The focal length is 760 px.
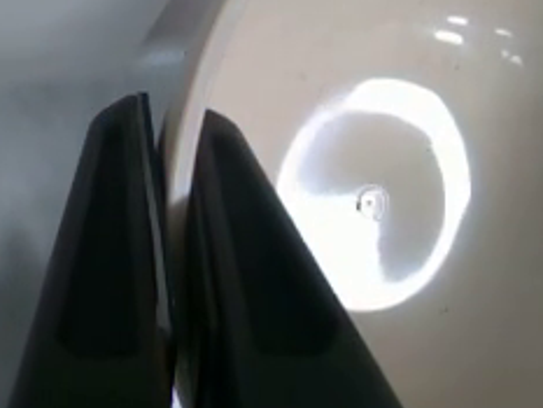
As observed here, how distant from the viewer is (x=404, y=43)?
166 millimetres

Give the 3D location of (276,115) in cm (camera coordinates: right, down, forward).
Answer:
(0.0, -1.8, 15.8)

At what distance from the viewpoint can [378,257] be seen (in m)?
0.177

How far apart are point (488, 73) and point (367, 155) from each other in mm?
30

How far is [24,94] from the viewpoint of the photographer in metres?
0.791

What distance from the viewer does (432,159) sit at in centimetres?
17.8

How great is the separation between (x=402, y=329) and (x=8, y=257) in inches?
26.43

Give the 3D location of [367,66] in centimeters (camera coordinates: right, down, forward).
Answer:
(1.9, -2.9, 16.6)

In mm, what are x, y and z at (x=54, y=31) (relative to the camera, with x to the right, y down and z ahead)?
(-167, -134, 566)

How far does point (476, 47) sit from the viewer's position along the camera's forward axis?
17.0 cm

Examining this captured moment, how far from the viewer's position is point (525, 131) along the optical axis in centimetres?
17.6

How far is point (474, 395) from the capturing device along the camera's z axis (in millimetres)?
170

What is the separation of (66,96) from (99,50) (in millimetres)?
183

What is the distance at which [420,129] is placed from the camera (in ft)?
0.575

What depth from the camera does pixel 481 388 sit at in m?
0.170
